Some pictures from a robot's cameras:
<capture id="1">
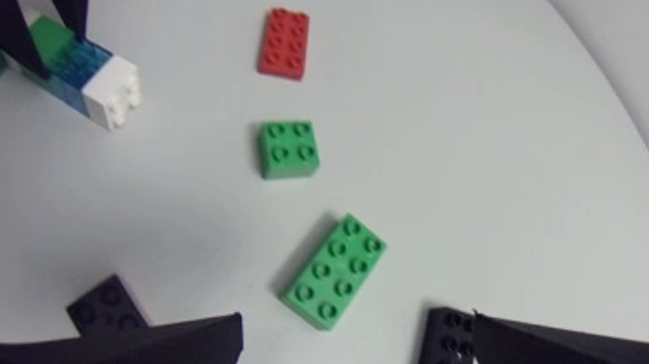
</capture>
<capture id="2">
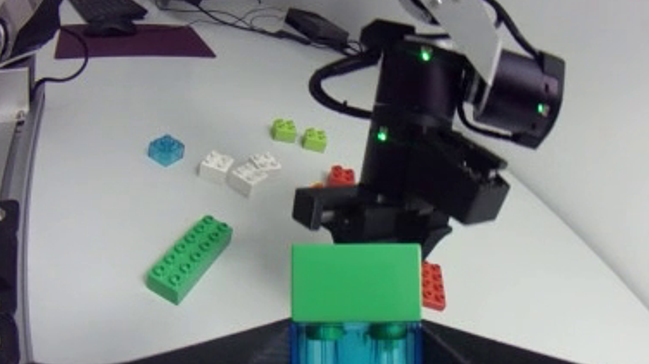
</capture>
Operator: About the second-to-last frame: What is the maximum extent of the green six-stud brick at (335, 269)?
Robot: 6.4 centimetres
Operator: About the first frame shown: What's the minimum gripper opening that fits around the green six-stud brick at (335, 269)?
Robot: 3.1 centimetres
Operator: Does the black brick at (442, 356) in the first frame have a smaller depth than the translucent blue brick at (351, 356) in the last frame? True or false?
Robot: False
